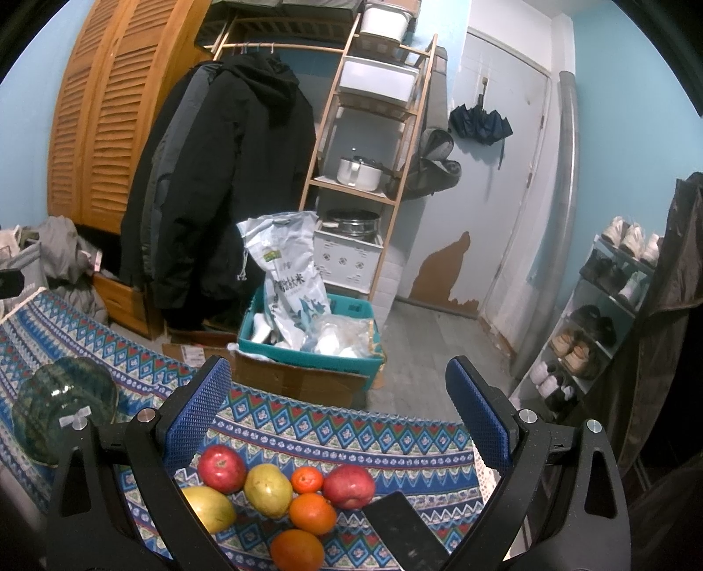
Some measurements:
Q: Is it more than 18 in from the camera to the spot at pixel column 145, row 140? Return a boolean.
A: True
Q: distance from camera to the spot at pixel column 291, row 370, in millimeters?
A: 619
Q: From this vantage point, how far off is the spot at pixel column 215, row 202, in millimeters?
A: 606
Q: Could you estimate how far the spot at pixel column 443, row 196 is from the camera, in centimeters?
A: 151.1
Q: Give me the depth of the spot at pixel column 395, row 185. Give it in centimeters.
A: 88.9
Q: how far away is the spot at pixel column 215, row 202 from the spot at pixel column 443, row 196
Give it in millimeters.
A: 1351
